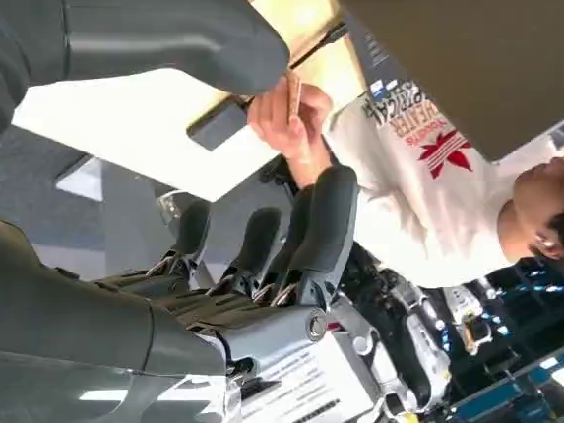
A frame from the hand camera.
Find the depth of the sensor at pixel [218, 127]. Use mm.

about 502 millimetres

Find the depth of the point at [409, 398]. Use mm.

about 1762 millimetres

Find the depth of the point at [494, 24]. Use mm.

about 326 millimetres

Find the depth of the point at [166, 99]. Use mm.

about 446 millimetres

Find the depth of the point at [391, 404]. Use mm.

about 1790 millimetres

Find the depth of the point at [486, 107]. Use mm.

about 300 millimetres

